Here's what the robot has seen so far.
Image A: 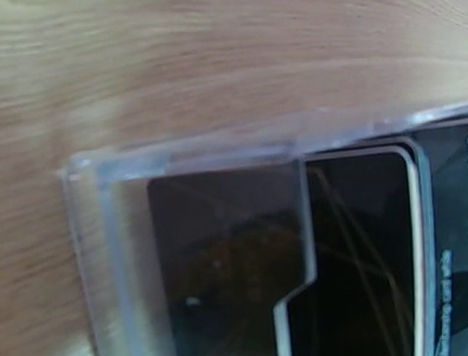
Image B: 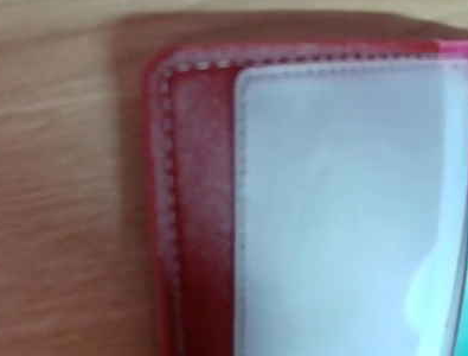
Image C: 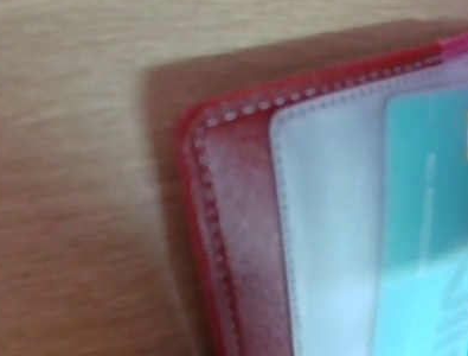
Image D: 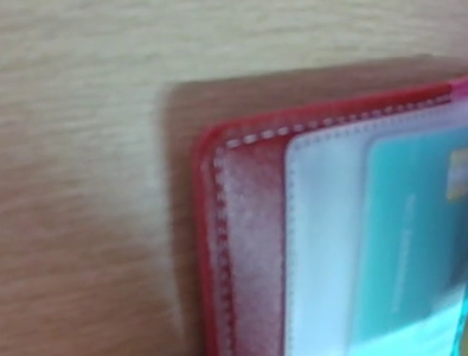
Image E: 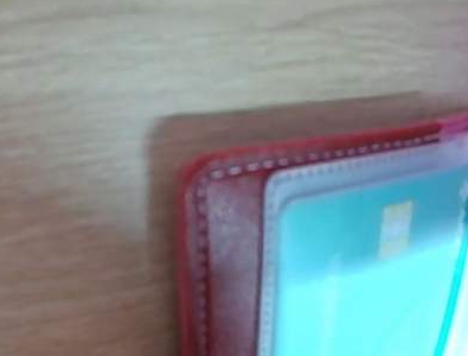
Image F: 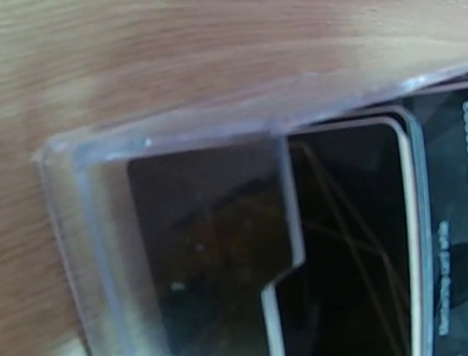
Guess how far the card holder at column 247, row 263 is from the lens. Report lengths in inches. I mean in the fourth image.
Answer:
3.4 inches
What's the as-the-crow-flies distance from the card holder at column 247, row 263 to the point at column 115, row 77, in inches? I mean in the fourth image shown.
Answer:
1.5 inches
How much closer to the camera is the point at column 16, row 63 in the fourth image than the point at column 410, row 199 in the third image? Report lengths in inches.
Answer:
1.2 inches
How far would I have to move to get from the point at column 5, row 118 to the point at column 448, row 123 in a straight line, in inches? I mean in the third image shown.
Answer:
3.2 inches
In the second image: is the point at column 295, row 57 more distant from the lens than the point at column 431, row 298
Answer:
no
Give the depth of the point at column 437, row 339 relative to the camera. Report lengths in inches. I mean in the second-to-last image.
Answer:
4.6 inches
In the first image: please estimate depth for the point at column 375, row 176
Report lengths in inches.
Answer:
3.4 inches
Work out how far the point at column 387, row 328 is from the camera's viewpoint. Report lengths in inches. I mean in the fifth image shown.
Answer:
4.1 inches
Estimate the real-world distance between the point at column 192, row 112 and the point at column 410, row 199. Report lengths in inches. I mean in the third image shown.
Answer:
1.8 inches
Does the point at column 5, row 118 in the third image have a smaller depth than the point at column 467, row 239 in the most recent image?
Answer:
yes
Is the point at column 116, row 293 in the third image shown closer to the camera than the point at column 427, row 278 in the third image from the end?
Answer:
yes
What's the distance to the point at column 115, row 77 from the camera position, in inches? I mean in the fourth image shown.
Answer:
2.9 inches
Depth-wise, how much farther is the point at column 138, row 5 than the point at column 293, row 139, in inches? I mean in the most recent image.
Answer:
0.9 inches
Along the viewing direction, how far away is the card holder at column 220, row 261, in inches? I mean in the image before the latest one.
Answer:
3.3 inches
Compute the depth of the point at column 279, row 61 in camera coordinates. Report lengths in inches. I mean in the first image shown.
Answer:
6.0 inches
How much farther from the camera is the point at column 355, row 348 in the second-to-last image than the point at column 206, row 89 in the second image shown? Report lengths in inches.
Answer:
0.9 inches
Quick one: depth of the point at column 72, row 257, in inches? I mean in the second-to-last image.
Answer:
3.1 inches
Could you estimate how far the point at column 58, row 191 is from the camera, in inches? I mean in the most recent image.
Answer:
3.8 inches
